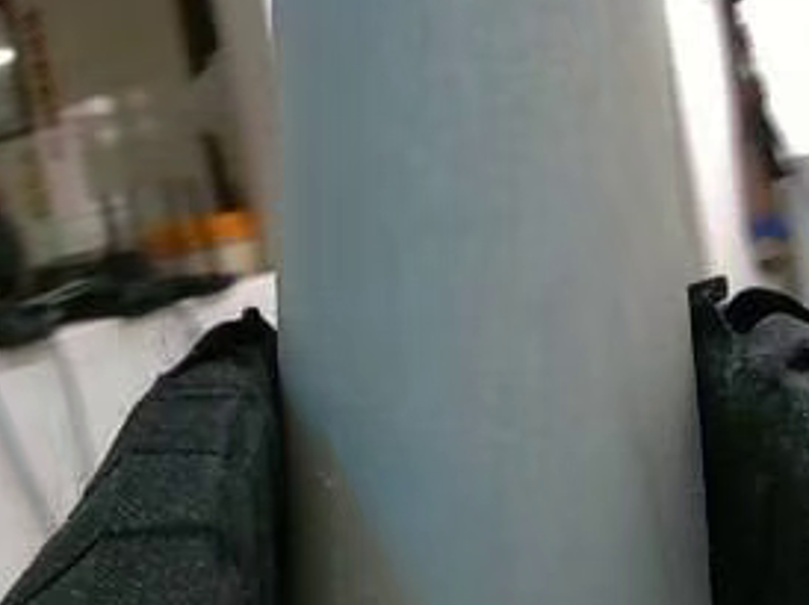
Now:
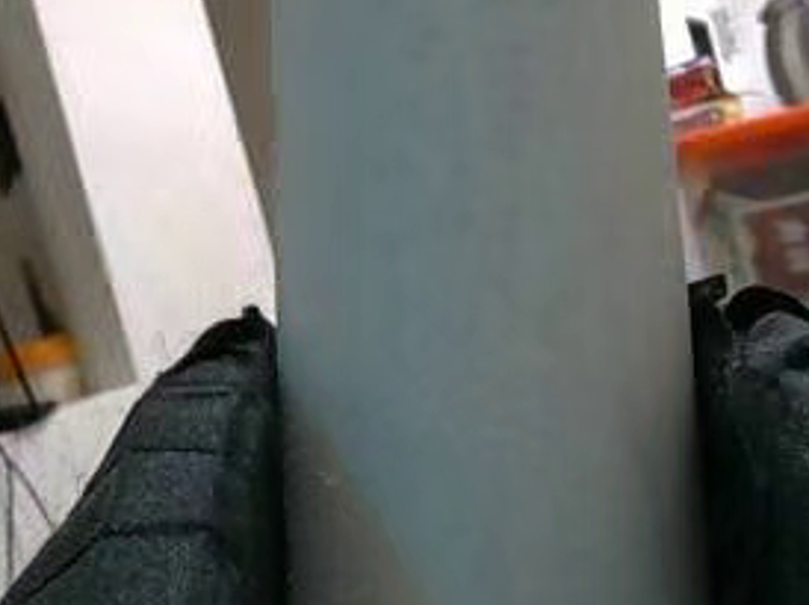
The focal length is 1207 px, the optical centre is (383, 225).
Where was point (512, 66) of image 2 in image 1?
moved
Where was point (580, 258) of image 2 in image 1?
moved
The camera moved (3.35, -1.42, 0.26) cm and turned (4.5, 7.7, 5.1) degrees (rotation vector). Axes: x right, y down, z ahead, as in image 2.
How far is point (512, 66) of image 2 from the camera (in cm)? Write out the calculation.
In image 1: it moved, so can't triangulate
Depth by eye ≈ 8.3 cm
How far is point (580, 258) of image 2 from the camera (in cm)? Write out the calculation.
In image 1: it moved, so can't triangulate
Depth by eye ≈ 8.2 cm
